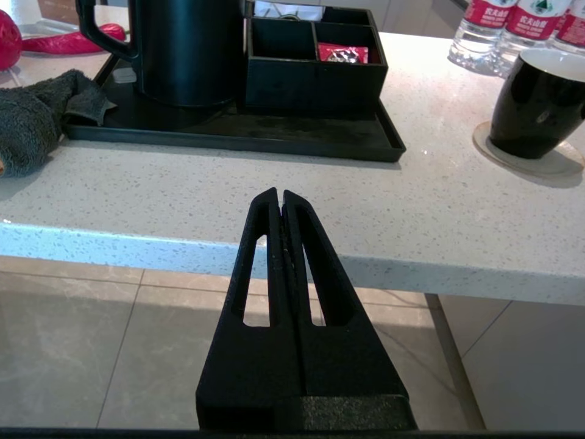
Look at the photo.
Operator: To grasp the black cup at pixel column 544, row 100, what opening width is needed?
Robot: about 0.086 m
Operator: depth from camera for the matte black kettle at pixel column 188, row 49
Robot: about 0.426 m
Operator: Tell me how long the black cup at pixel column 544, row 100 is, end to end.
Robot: about 0.122 m
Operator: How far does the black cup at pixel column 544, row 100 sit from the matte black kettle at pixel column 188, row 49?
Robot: about 0.371 m
